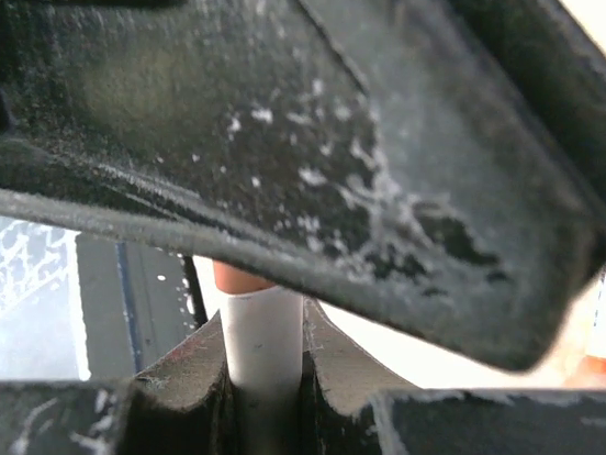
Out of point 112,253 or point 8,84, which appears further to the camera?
point 112,253

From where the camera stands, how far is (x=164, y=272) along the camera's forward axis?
0.367 m

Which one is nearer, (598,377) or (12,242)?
(598,377)

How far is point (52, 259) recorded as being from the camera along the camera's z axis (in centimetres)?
44.1

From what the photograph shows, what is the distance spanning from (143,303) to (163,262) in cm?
3.7

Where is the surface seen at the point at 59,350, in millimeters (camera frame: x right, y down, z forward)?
(-212, 107, 404)

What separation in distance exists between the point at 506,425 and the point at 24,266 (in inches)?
20.37

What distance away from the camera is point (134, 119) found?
4.9 centimetres

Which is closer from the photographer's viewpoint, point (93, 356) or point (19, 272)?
point (93, 356)

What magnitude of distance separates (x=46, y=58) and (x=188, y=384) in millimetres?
49

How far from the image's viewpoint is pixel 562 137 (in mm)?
41

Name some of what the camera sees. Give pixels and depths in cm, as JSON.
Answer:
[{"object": "white pen", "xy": [262, 346], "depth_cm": 8.1}]

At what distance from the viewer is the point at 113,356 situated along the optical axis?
0.369 m

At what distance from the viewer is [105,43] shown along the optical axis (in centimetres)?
4.7

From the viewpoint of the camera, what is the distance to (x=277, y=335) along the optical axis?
0.266 feet

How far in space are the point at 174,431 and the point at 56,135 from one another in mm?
41

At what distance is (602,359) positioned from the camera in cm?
21.8

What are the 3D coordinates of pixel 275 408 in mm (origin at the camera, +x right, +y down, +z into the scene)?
(-5, 32, 85)
